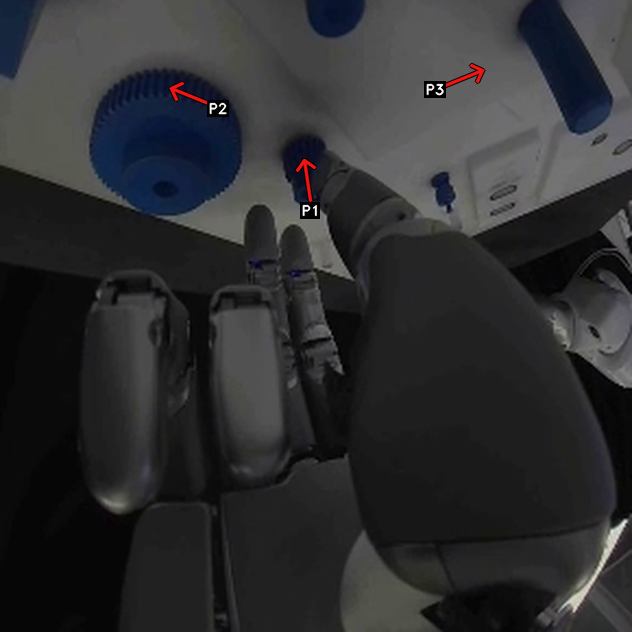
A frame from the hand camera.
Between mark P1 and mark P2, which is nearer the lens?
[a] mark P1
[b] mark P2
[b] mark P2

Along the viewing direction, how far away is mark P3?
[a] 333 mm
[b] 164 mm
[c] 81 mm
[c] 81 mm

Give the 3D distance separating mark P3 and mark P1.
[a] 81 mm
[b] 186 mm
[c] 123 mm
[a] 81 mm

